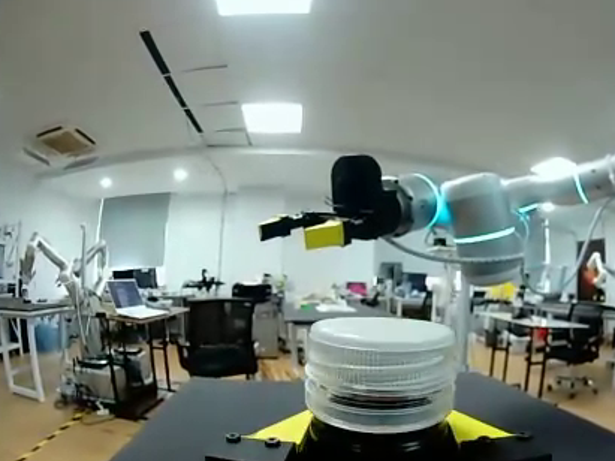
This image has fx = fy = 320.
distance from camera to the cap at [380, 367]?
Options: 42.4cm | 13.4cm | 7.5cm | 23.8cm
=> 7.5cm
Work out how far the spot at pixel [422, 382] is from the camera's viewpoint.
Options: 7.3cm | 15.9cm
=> 7.3cm
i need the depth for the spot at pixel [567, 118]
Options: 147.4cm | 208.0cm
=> 208.0cm
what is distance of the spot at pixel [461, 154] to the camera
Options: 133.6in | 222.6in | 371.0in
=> 133.6in
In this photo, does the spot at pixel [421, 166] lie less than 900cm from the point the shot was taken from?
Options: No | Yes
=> Yes
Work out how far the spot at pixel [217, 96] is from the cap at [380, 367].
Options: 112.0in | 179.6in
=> 112.0in
